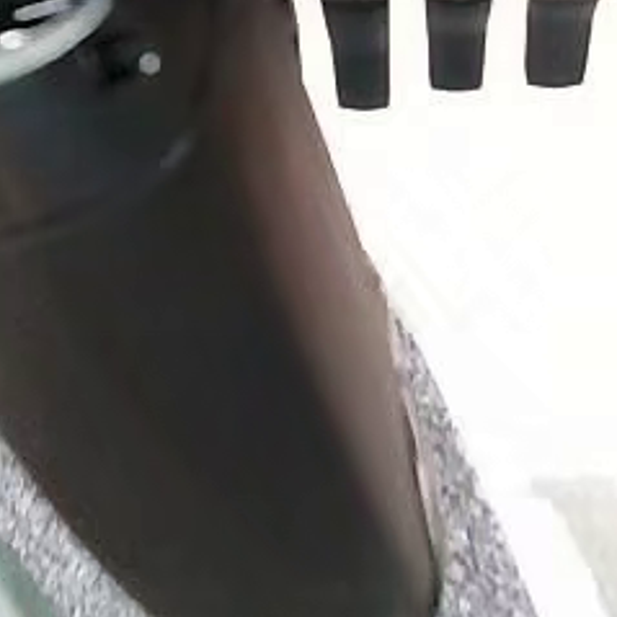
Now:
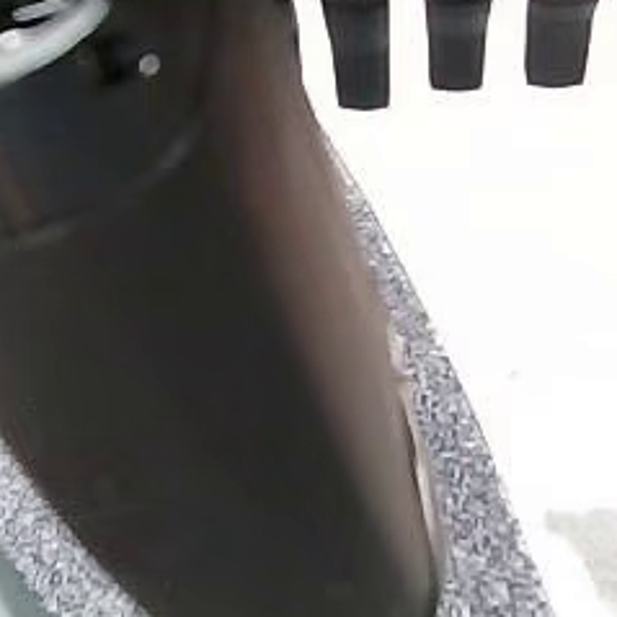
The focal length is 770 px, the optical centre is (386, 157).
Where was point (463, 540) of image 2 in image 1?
hidden
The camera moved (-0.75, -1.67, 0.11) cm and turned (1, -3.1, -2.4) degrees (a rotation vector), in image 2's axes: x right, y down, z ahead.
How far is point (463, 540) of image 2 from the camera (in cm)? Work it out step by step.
Match in image 1: hidden, so can't triangulate
Depth ≈ 45.6 cm
